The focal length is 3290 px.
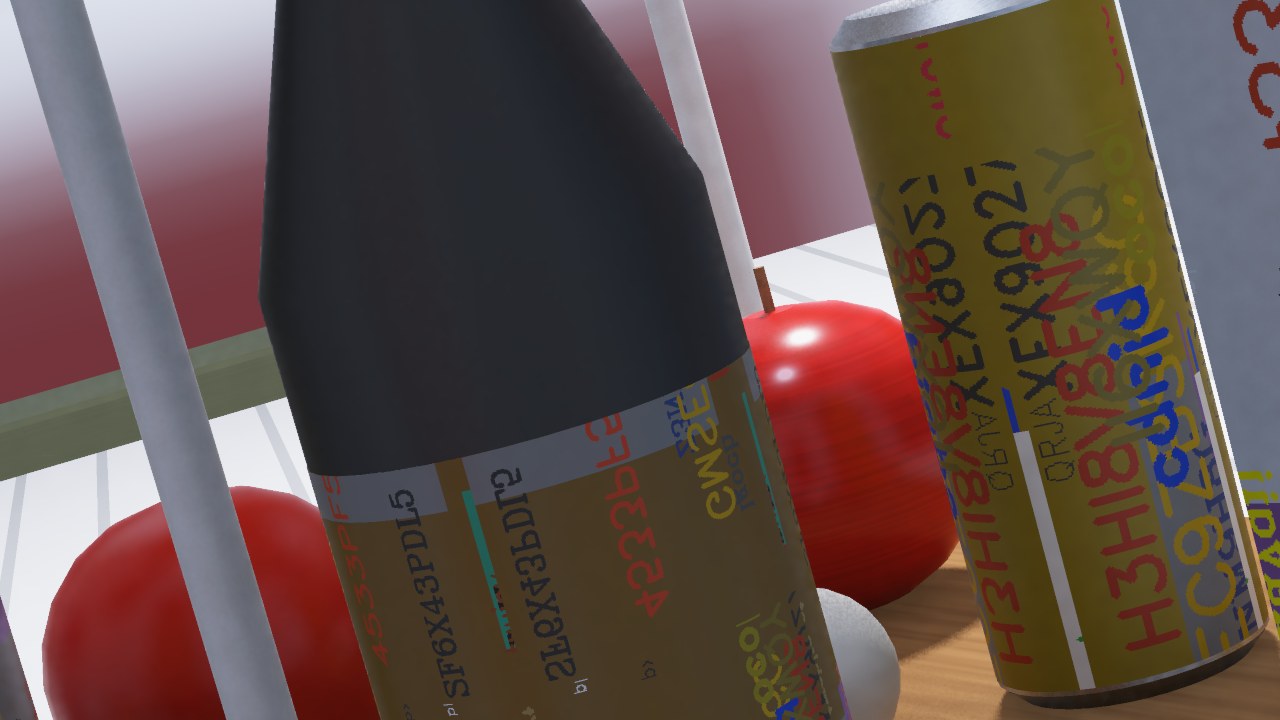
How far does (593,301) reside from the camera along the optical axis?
0.401 metres

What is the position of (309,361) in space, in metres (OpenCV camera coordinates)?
(-0.041, 0.000, 0.411)

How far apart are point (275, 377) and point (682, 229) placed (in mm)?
1459

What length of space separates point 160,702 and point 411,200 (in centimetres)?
28.5

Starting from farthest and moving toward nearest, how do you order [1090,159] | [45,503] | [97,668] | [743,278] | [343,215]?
[45,503] > [743,278] > [97,668] > [1090,159] > [343,215]

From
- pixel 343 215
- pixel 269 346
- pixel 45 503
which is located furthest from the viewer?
pixel 269 346

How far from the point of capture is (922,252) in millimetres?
600

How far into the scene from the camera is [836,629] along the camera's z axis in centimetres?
60.1

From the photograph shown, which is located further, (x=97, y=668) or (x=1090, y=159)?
(x=97, y=668)

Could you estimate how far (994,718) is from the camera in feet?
2.037

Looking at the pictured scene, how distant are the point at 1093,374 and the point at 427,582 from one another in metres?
0.216

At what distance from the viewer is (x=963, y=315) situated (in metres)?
0.597

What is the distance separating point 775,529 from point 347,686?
27.0cm

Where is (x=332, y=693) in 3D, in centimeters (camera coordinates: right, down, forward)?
(-6.3, 6.8, 67.1)

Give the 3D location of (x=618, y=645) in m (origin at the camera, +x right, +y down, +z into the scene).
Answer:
(-0.003, 0.035, 0.405)

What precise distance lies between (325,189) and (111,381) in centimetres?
152.0

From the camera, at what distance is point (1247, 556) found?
0.614 metres

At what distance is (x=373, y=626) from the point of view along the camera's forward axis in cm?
41.9

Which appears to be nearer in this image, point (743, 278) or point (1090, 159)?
point (1090, 159)

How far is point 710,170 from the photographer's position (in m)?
0.877

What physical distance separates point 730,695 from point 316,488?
6.0cm

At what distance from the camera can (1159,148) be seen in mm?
509
